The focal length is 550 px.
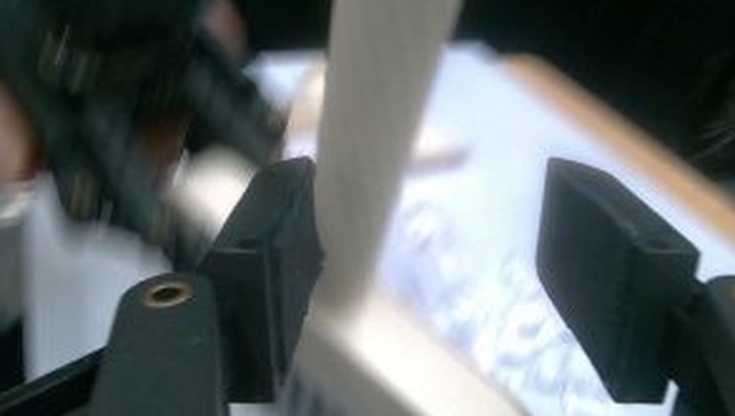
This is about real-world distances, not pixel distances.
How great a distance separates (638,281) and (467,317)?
0.271 m

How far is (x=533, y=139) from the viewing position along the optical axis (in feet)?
1.710

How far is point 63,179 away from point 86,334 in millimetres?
159

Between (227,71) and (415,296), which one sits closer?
(227,71)

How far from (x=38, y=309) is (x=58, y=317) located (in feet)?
0.041

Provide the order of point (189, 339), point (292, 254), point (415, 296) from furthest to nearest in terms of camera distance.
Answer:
point (415, 296) > point (292, 254) > point (189, 339)

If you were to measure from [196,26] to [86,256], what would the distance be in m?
0.197

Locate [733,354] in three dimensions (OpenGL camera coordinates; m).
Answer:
(0.041, -0.017, -0.060)

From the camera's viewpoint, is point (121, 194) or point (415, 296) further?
point (415, 296)

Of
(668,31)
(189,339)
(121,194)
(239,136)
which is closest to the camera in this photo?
(189,339)

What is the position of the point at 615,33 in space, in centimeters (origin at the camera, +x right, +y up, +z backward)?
(72.1, 50.6, -153.3)

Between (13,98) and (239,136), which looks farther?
(239,136)

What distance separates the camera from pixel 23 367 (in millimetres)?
282

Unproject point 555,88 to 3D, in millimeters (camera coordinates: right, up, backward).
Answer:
(224, 141, -634)

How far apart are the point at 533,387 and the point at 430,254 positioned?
0.110 m

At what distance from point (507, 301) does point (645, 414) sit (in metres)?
0.099

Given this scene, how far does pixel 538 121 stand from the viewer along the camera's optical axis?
549 millimetres

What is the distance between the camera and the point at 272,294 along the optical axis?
0.075 metres

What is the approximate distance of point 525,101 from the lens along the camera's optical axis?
578 millimetres

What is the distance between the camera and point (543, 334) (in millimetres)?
338

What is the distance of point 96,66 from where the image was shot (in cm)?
17.3

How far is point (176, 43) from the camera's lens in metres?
0.191

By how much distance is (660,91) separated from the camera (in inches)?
63.29
